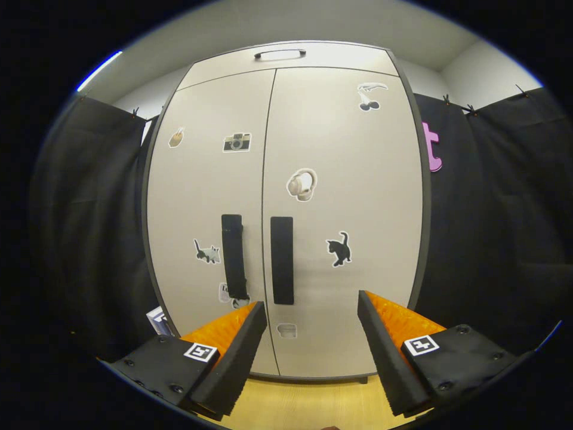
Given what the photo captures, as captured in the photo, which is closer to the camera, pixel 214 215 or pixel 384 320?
pixel 384 320

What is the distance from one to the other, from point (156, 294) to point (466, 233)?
1289mm

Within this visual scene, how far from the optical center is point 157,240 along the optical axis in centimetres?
36.4

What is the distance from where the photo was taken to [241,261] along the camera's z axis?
27.8cm

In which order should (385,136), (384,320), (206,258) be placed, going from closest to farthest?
(384,320)
(385,136)
(206,258)

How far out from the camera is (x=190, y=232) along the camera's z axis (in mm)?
338

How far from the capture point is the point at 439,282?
0.69 metres

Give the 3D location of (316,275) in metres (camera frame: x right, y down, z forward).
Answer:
(0.046, 0.111, 0.294)

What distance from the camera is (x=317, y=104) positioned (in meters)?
0.28

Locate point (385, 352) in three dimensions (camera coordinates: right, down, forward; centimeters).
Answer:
(4.5, 7.5, 5.9)

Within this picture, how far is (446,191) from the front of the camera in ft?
2.28

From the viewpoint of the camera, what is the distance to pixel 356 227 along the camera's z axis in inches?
10.98

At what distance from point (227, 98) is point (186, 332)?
0.64 meters

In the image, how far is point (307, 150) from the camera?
0.936 feet

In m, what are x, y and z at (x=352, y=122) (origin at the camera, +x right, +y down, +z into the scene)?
(0.105, -0.176, 0.270)

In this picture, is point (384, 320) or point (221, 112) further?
point (221, 112)

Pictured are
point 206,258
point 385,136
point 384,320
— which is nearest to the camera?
point 384,320

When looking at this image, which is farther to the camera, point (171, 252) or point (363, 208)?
point (171, 252)

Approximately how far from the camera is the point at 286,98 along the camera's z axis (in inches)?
11.33

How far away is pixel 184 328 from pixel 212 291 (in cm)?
20.3

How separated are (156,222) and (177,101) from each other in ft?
1.14

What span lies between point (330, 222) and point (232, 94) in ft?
1.15

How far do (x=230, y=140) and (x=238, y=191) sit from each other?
0.11 meters
